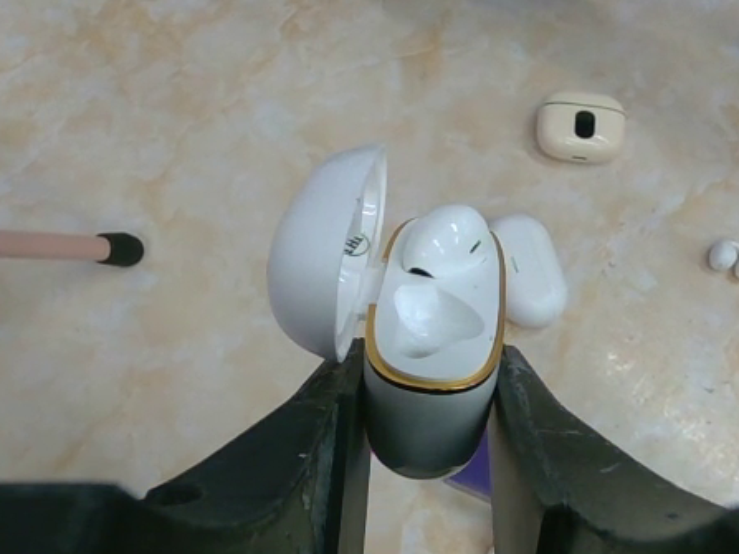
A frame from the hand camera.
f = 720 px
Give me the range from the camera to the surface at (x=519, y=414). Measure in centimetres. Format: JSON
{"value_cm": 10.1}

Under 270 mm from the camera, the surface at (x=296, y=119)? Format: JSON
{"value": false}

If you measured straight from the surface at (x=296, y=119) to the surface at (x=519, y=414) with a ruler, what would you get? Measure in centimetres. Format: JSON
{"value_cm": 38.5}

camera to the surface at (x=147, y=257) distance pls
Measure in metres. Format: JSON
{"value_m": 0.433}

